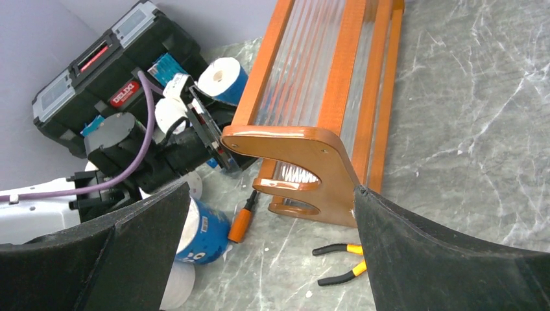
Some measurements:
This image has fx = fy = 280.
what sideways move puts the gripper in line with the pliers at (354, 249)? 4.8 inches right
would 7.2 inches of forward travel leave the gripper short of the pliers at (354, 249)
Write 1 for yes and 0 for no. 0
